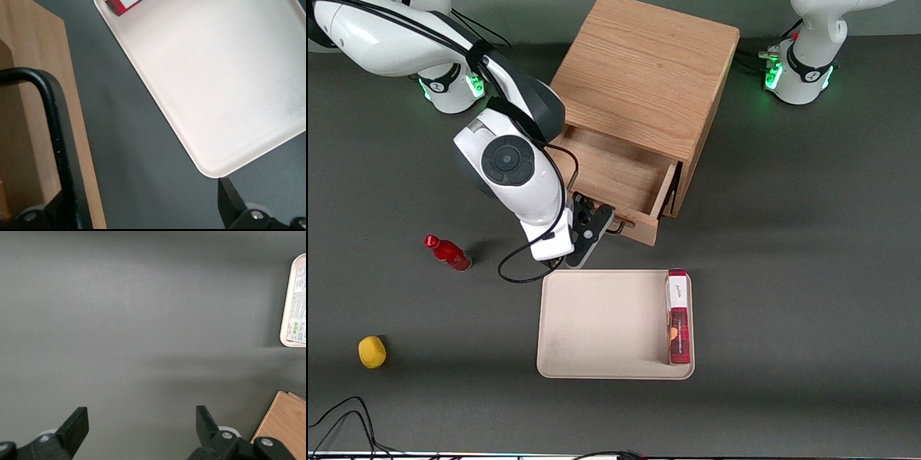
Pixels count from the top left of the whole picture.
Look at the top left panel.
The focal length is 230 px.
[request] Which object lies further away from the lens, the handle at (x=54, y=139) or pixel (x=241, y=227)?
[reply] the handle at (x=54, y=139)
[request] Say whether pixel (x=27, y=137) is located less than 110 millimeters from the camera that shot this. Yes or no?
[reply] no
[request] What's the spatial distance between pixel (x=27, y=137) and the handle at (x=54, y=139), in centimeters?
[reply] about 4.5 centimeters
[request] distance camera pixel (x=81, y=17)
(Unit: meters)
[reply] about 0.381 meters
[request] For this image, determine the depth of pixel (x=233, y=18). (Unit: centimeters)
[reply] about 35.0 centimeters
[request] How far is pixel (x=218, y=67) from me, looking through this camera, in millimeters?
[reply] about 362 millimeters
